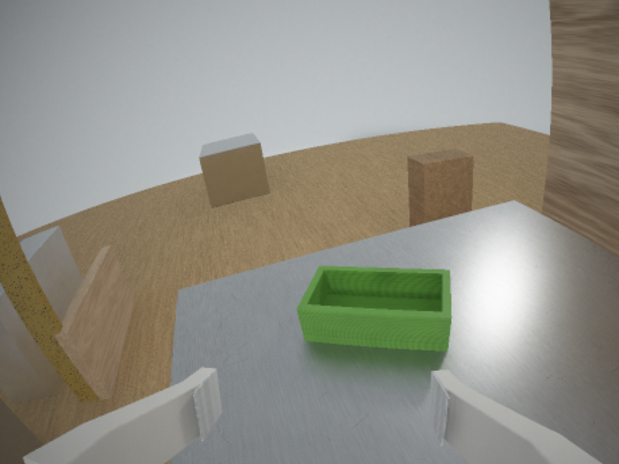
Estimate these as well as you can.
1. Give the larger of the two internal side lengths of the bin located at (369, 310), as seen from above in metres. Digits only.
0.14
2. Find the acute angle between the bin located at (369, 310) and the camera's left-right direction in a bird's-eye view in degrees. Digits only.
18
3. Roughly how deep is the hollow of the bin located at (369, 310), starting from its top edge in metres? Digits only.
0.04
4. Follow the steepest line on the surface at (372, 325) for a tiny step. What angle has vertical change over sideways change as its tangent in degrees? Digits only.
90
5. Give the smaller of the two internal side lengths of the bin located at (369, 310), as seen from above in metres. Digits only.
0.07
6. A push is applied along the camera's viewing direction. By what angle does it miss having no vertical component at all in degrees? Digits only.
26
